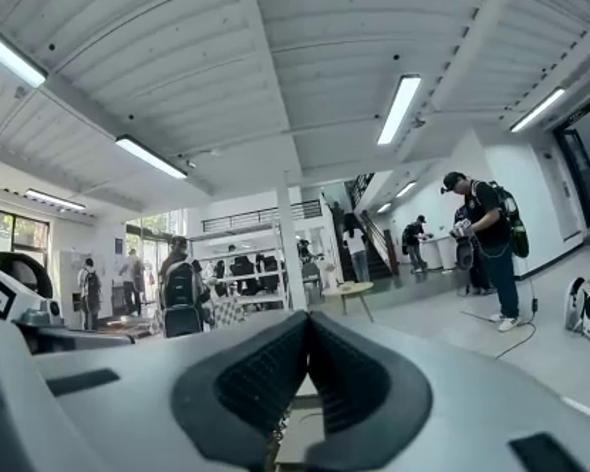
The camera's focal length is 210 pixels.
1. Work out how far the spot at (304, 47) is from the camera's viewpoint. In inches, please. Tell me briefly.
The spot at (304, 47) appears at a camera distance of 57.2in.
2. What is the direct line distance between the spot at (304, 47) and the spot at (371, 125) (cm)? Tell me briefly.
The vector from the spot at (304, 47) to the spot at (371, 125) has a length of 164.5cm.
